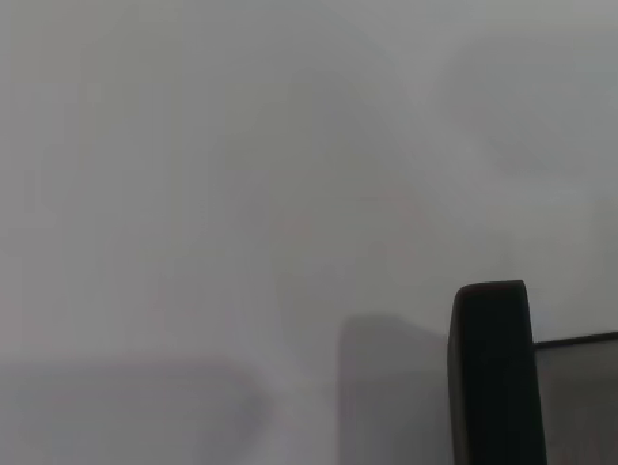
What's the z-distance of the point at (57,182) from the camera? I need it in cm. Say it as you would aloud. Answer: Twenty-nine centimetres.
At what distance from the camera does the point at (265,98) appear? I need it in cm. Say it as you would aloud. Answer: Thirty centimetres.
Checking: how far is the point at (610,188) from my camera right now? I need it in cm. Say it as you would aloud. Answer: Twenty-nine centimetres.
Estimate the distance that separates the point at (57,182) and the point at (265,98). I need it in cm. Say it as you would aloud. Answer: Eight centimetres.
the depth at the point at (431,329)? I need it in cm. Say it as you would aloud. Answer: Twenty-seven centimetres.
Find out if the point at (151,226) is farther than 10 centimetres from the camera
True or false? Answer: True.
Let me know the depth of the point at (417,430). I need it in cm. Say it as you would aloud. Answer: Twenty-six centimetres.
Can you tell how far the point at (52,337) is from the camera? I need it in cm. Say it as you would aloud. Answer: Twenty-seven centimetres.
